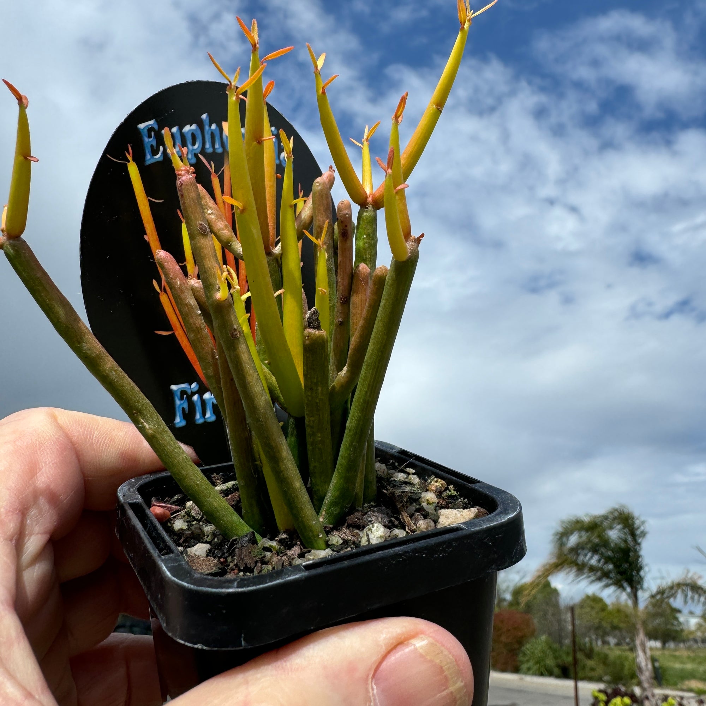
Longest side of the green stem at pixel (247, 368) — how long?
around 6.7 centimetres

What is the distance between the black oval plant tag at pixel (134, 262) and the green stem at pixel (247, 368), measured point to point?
around 8.8 centimetres

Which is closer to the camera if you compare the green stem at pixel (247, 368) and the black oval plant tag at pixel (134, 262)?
the green stem

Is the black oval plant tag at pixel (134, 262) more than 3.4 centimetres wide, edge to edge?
yes

